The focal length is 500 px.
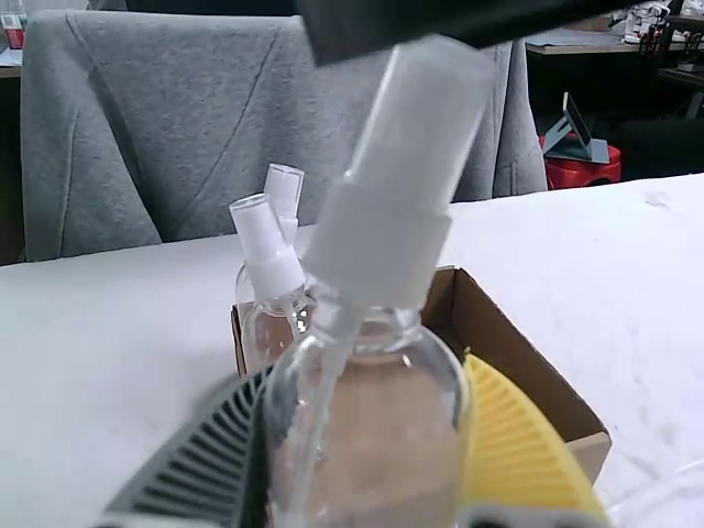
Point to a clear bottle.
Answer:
(370, 440)

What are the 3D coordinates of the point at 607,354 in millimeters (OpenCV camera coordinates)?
(178, 63, 349)

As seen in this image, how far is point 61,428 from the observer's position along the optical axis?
0.284 meters

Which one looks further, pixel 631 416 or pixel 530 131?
pixel 530 131

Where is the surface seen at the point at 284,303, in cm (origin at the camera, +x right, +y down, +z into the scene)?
(-3.1, 1.7, 22.2)

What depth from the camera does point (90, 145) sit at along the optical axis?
41.5 centimetres

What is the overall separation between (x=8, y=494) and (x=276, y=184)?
207mm

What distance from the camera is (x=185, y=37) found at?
39.0cm

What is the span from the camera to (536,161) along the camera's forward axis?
56.9 cm

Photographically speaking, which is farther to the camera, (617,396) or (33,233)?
(33,233)

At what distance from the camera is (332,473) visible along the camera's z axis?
0.097m

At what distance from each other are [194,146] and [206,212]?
0.064 m

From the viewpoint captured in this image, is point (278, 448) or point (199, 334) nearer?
point (278, 448)

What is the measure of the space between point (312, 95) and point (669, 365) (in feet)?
1.126

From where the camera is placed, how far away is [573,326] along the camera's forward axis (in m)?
0.375

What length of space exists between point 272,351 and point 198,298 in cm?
17.9

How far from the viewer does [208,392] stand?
1.016ft

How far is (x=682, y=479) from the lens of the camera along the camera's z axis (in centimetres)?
26.8
